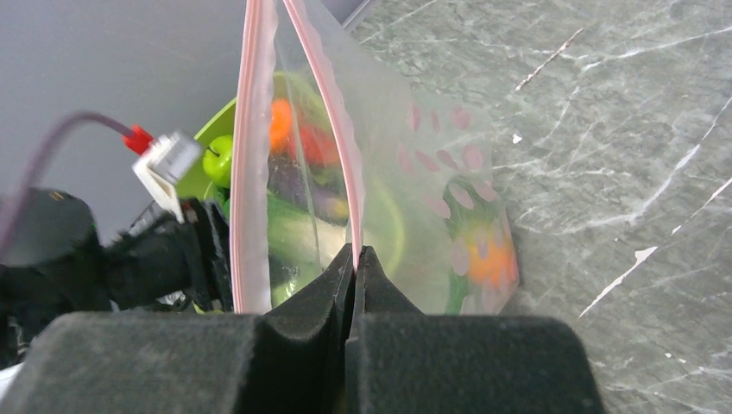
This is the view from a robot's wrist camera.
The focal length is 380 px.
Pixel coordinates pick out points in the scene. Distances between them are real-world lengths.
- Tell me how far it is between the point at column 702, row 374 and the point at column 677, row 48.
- The actual distance between the point at column 702, row 374 and the point at column 677, row 48 is close to 32.9 cm.
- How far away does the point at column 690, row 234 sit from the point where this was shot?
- Along the camera's viewing axis, the point at column 690, row 234 is 35.3 cm out.
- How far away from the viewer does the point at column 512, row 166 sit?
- The image puts the point at column 512, row 166 at a depth of 43.7 cm.
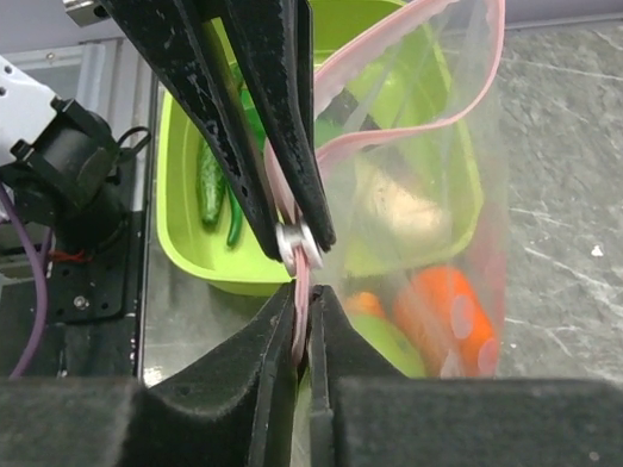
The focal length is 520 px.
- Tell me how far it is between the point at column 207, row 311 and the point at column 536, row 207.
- The actual distance between the point at column 207, row 311 and the point at column 536, row 207 is close to 34.2 cm.
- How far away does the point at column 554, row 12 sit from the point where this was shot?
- Along the camera's viewing axis, the point at column 554, row 12 is 72.3 cm out.
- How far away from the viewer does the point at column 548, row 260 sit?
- The image puts the point at column 548, row 260 at a depth of 49.0 cm.
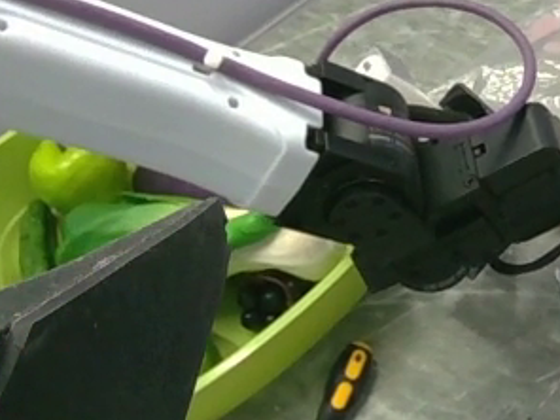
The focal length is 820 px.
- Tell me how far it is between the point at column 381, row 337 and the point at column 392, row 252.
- The actual distance between the point at column 381, row 337 and the point at column 392, row 252 is close to 21.2 cm.
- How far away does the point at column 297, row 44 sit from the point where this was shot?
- Along the camera's viewing axis, the point at column 297, row 44 is 90.0 cm out.
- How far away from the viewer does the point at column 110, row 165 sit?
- The image puts the point at column 110, row 165 at a depth of 78.2 cm.
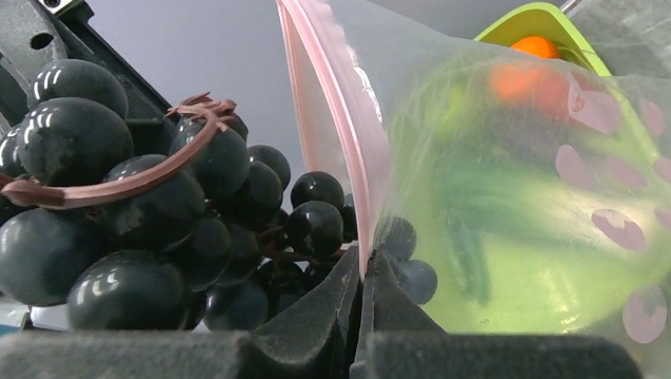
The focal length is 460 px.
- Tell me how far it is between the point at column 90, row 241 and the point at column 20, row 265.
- The actual distance between the point at column 90, row 241 and the point at column 20, row 265 is close to 1.3 cm.
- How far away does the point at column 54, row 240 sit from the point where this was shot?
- Along the camera's viewing axis, the point at column 54, row 240 is 10.6 cm out.
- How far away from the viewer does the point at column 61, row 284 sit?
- The image puts the point at column 61, row 284 at a depth of 10.7 cm.
